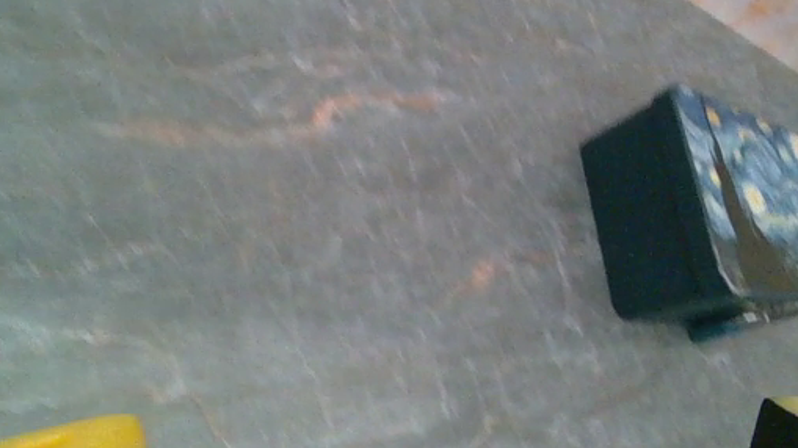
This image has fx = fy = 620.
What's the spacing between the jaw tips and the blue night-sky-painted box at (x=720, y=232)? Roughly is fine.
~28cm
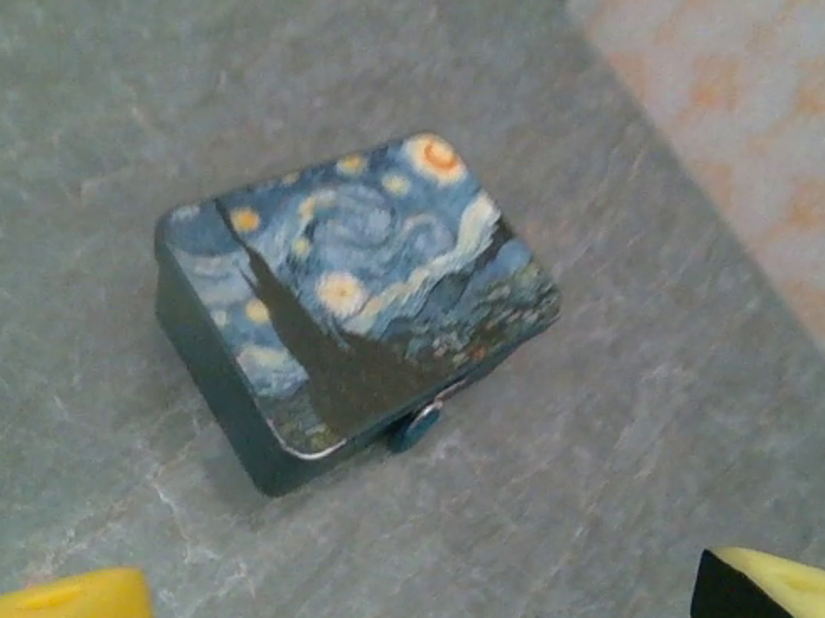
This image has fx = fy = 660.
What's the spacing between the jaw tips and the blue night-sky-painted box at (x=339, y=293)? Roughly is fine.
~22cm
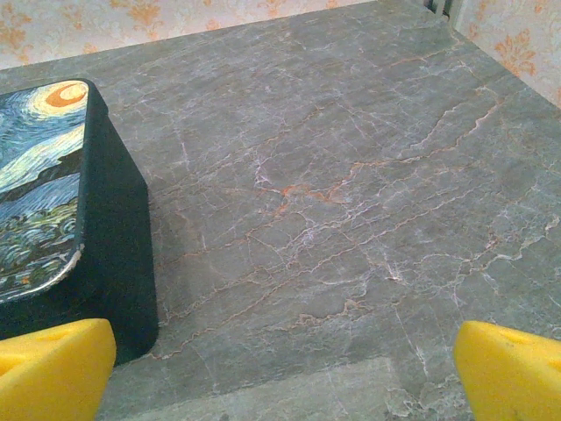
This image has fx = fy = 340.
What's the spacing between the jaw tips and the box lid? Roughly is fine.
~15cm
